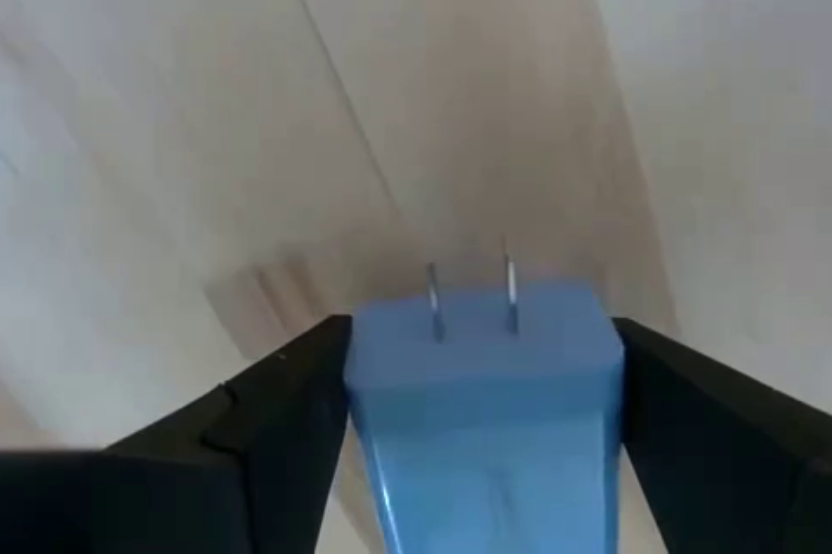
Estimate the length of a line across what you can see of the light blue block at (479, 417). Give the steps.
Actual size ~ 4.1 cm
Edges: (353, 417), (619, 417)
Apparent size = 619 - 353 = 266 px
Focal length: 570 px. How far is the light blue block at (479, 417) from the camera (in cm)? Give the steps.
Distance = focal length * actual size / apparent size = 570 * 4.1 / 266 = 8.8 cm
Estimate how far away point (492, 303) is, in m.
0.098
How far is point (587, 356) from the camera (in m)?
0.085
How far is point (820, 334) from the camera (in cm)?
11.5
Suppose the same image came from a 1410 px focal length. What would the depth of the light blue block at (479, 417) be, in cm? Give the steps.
Distance = focal length * actual size / apparent size = 1410 * 4.1 / 266 = 21.7 cm
